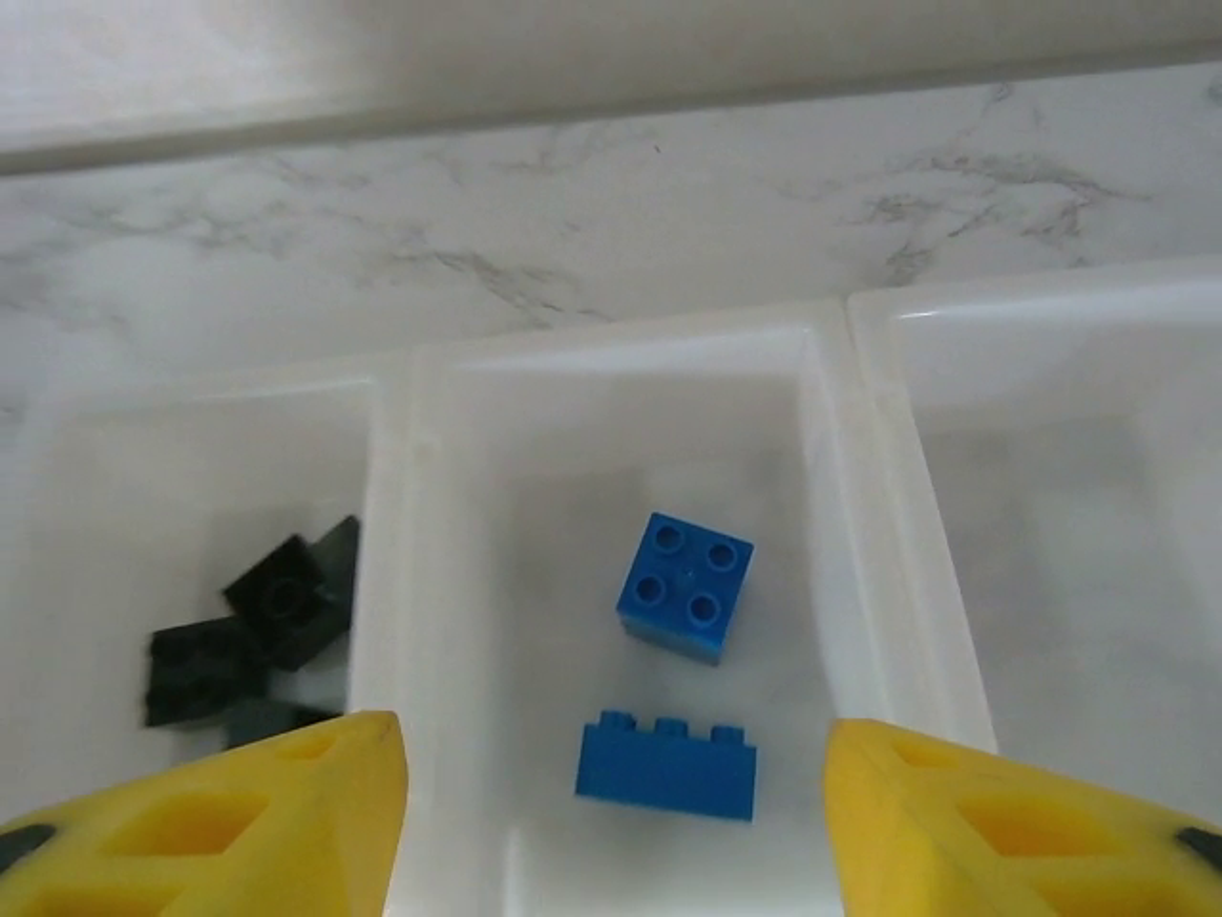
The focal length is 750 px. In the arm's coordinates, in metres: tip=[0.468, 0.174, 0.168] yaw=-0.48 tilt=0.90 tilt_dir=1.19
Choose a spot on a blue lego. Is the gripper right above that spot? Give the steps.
Blue lego: at (659, 768)
Where the gripper would land: (671, 800)
Error right in the picture ≈ -0.003 m
Error up in the picture ≈ 0.008 m
Picture right, in the arm's axes = (cos(yaw), sin(yaw)) = (cos(-0.48), sin(-0.48)) = (0.887, -0.462)
Picture up, in the arm's axes = (-sin(yaw), cos(yaw)) = (0.462, 0.887)
Move = error right × picture right + error up × picture up = -0.003 × (0.887, -0.462) + 0.008 × (0.462, 0.887) = (0.001, 0.008) m
Target = tip + move = (0.468, 0.174) + (0.001, 0.008) = (0.469, 0.182) m
Length of the move = √(0.001² + 0.008²) = 0.008 m
Lined up (within 0.02 m)? 0.008 < 0.02, so yes
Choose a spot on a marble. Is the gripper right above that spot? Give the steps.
Marble: at (270, 256)
Where the gripper would land: (671, 800)
Error right in the picture ≈ -0.178 m
Error up in the picture ≈ 0.229 m
Picture right, in the arm's axes = (cos(yaw), sin(yaw)) = (cos(-0.48), sin(-0.48)) = (0.887, -0.462)
Picture up, in the arm's axes = (-sin(yaw), cos(yaw)) = (0.462, 0.887)
Move = error right × picture right + error up × picture up = -0.178 × (0.887, -0.462) + 0.229 × (0.462, 0.887) = (-0.052, 0.285) m
Target = tip + move = (0.468, 0.174) + (-0.052, 0.285) = (0.416, 0.459) m
Length of the move = √((-0.052)² + 0.285²) = 0.290 m
Lined up (within 0.02 m)? 0.290 ≥ 0.02, so no
